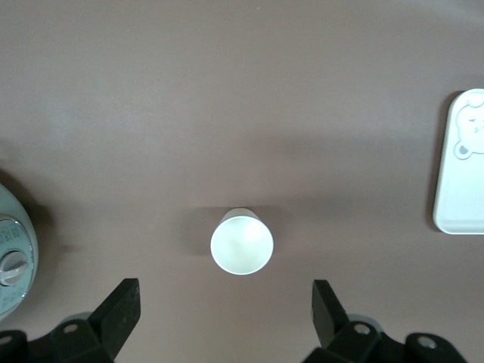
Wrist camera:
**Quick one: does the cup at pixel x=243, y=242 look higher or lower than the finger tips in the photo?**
Higher.

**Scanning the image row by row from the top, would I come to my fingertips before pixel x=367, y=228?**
No.

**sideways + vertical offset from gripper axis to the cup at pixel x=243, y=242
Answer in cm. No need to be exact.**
1 cm right / 3 cm down.

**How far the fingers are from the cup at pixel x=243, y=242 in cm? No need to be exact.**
22 cm.

